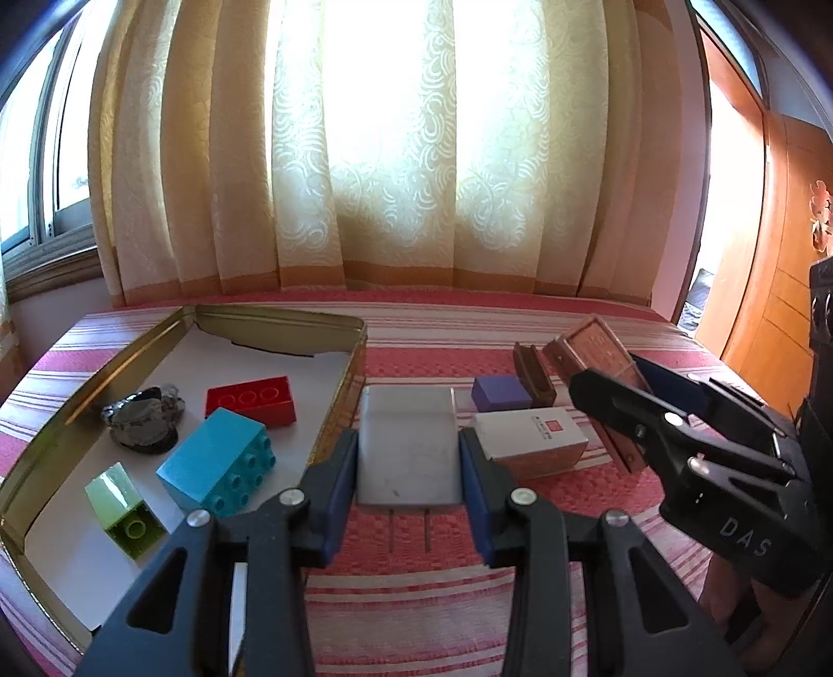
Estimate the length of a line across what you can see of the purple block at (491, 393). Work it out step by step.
Real span: about 4.6 cm
Edges: (471, 395), (526, 390)
Span in the image = sqrt((526 - 471)^2 + (395 - 390)^2) = 55 px
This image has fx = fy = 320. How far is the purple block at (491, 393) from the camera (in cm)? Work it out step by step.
Distance from the camera = focal length * real span / span in the image = 320 * 4.6 / 55 = 26.8 cm
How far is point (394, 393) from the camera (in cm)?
12.1
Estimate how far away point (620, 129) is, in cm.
33.9
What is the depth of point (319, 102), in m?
0.284
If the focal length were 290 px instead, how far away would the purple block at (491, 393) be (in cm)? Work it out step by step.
Distance from the camera = focal length * real span / span in the image = 290 * 4.6 / 55 = 24.3 cm
